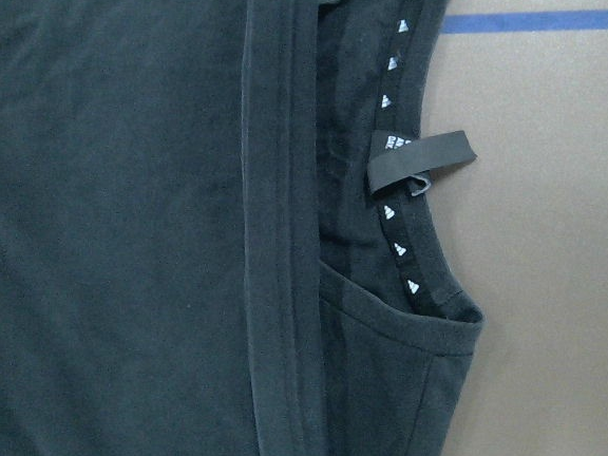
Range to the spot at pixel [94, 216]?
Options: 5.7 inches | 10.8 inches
10.8 inches
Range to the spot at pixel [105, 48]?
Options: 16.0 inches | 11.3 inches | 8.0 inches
11.3 inches
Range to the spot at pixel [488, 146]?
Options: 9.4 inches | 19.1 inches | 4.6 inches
9.4 inches
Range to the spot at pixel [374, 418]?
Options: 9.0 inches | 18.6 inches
9.0 inches
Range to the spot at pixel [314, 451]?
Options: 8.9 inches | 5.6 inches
8.9 inches
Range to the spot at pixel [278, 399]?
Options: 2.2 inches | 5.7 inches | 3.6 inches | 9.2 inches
9.2 inches
